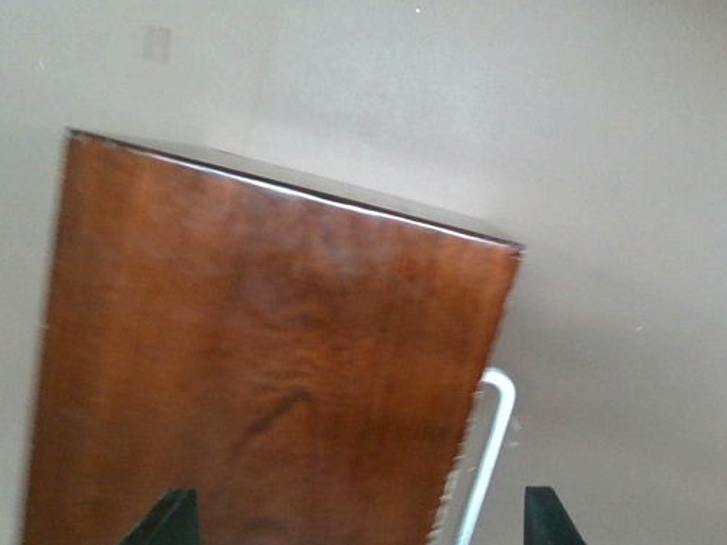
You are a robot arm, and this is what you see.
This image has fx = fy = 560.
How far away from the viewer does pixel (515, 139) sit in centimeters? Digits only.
49.5
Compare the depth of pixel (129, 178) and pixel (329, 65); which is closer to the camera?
pixel (129, 178)
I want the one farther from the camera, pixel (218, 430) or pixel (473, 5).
pixel (473, 5)
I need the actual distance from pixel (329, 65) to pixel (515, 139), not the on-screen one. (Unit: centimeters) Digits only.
17.7
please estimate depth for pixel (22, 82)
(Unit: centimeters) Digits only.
51.9
